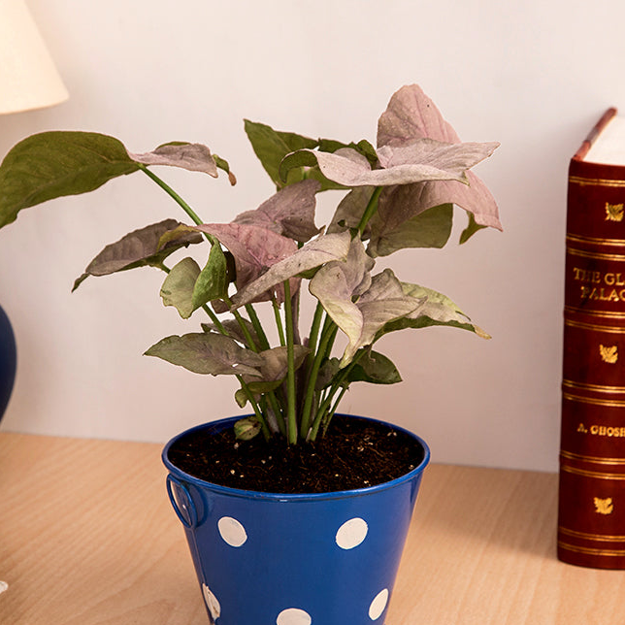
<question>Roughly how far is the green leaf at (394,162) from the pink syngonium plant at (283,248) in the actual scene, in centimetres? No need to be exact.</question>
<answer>7</answer>
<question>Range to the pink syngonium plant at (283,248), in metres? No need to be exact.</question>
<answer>0.73</answer>
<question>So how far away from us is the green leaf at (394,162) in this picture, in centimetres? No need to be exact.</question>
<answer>72</answer>
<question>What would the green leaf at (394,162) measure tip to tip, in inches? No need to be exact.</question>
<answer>4</answer>
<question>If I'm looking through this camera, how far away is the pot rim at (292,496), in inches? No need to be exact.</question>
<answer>29</answer>
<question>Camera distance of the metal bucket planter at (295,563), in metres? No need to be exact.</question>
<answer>0.76</answer>
